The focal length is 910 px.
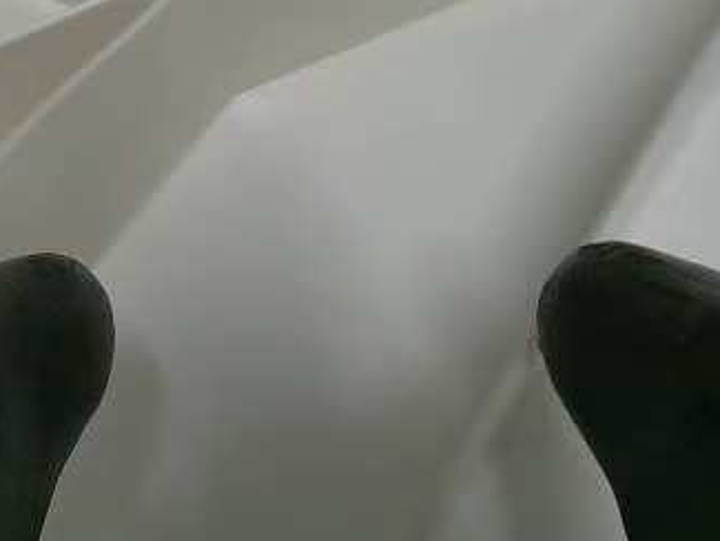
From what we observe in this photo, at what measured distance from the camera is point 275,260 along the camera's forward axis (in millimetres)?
157

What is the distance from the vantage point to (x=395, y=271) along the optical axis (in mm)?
156

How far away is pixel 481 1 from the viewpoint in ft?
0.580

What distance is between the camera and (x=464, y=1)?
0.580ft

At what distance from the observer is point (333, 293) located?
154 mm

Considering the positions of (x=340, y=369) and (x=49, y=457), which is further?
(x=340, y=369)

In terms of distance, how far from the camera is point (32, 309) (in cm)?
8.3

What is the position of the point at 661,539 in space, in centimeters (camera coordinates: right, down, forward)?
(2.7, 2.4, 8.5)

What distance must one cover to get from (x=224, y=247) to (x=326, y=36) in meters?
0.045

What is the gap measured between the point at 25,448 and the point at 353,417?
0.235 feet

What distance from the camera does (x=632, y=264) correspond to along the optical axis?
0.092 metres

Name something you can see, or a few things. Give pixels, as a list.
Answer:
- ribbed underside (198, 3)

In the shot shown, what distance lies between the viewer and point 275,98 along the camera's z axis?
0.559 ft

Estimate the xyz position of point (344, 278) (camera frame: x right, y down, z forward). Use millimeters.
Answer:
(-3, 1, 155)

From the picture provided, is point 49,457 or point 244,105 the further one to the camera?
point 244,105

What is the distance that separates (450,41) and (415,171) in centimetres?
2.9
